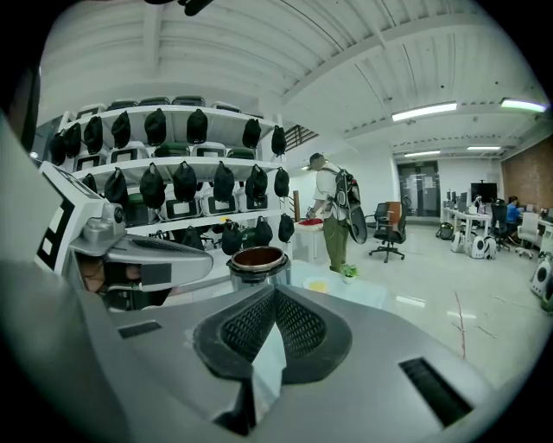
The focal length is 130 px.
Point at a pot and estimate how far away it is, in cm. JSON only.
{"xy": [271, 266], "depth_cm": 44.3}
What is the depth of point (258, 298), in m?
0.087
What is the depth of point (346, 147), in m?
3.713
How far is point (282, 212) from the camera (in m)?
1.183
